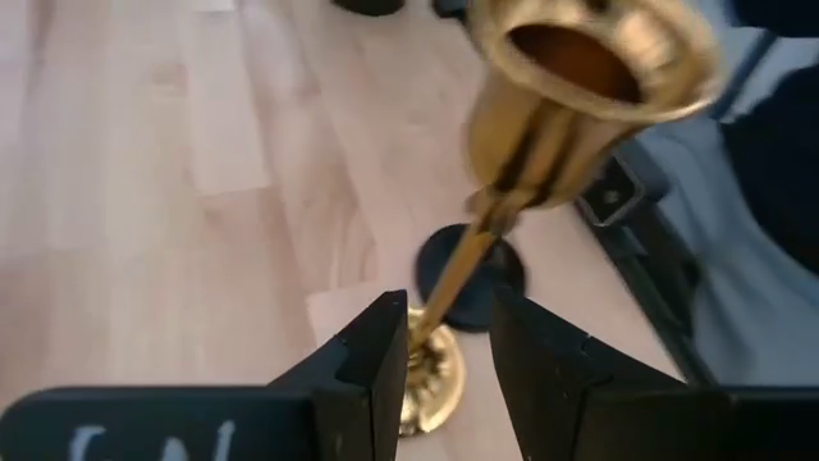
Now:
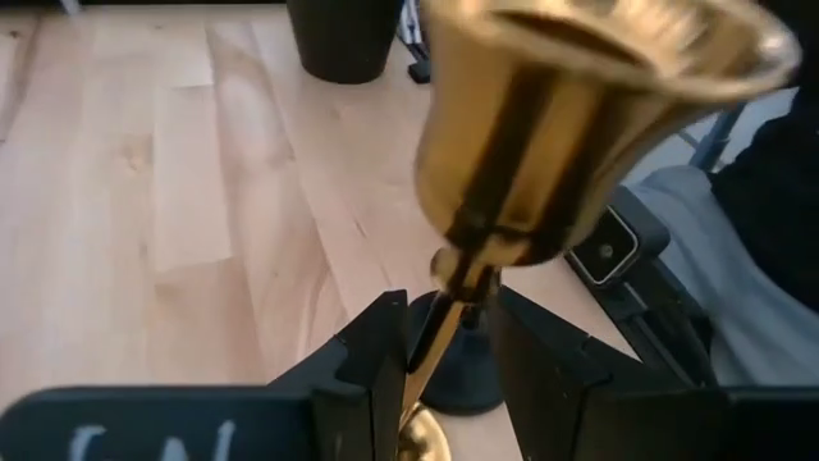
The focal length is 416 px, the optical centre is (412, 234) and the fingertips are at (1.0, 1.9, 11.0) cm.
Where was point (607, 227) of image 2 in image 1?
[613, 175]
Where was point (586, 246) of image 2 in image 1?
[594, 191]
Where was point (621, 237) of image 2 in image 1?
[625, 185]
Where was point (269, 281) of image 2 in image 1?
[302, 210]
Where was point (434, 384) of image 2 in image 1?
[454, 304]
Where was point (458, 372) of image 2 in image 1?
[474, 296]
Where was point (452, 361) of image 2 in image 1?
[472, 283]
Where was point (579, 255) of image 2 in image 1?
[587, 199]
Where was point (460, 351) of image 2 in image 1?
[476, 278]
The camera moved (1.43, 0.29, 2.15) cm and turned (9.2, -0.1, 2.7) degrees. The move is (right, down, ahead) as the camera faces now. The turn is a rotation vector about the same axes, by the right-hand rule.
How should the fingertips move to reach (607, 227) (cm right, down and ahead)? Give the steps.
Same point in image 1: (613, 175)
Lens distortion: small
With the camera's turn undone = (613, 175) rotated by (-9.2, 0.1, -2.7) degrees = (610, 233)
Disparity in y = 233 - 227 = 6 px, too small to triangulate
Depth ≈ 24.0 cm
Right of the camera = (x - centre x) * depth / focal length = (607 - 412) * 24.0 / 416 = 11.2 cm
Down from the camera = (y - centre y) * depth / focal length = (227 - 234) * 24.0 / 416 = -0.4 cm
Offset = (right, down, depth) - fingertips = (11.2, -0.4, 24.0) - (1.0, 1.9, 11.0) = (10.2, -2.3, 13.0) cm
Between the fingers? no
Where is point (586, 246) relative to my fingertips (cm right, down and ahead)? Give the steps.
Same point in image 1: (594, 191)
Lens distortion: small
With the camera's turn undone = (594, 191) rotated by (-9.2, 0.1, -2.7) degrees = (593, 249)
Disparity in x = 593 - 586 = 7 px, too small to triangulate
Depth ≈ 25.4 cm
Right of the camera = (x - centre x) * depth / focal length = (586 - 412) * 25.4 / 416 = 10.6 cm
Down from the camera = (y - centre y) * depth / focal length = (246 - 234) * 25.4 / 416 = 0.7 cm
Offset = (right, down, depth) - fingertips = (10.6, 0.7, 25.4) - (1.0, 1.9, 11.0) = (9.6, -1.2, 14.4) cm
Between the fingers? no
